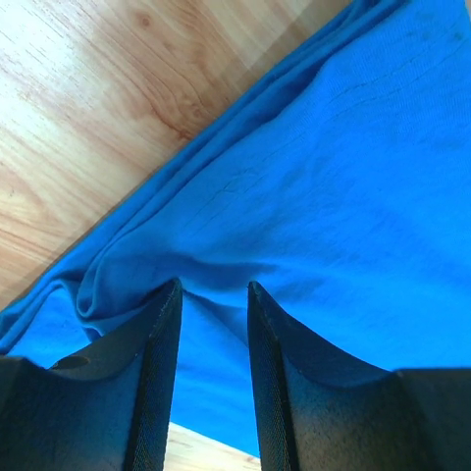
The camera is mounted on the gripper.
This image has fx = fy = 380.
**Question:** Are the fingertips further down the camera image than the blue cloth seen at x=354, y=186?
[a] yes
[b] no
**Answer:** [a] yes

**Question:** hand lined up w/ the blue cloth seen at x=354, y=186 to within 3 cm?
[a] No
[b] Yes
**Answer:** [a] No

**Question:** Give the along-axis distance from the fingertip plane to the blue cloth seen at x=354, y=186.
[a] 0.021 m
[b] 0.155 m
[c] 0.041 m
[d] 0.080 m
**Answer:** [a] 0.021 m

